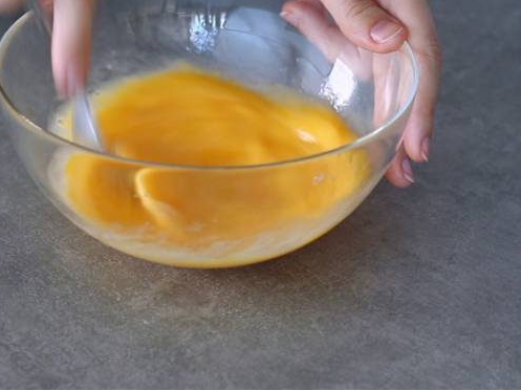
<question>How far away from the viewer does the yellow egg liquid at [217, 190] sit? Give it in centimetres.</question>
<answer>About 64.4 cm.</answer>
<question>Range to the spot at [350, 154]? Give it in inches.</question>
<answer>26.0 in, roughly.</answer>
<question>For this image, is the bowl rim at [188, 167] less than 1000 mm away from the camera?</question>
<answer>Yes</answer>
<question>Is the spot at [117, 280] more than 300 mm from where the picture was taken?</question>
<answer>Yes</answer>
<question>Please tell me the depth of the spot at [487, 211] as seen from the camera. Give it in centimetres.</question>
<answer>The spot at [487, 211] sits about 77.1 cm away.</answer>
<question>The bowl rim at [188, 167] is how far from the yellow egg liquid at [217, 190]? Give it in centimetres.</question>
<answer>Around 1.9 cm.</answer>
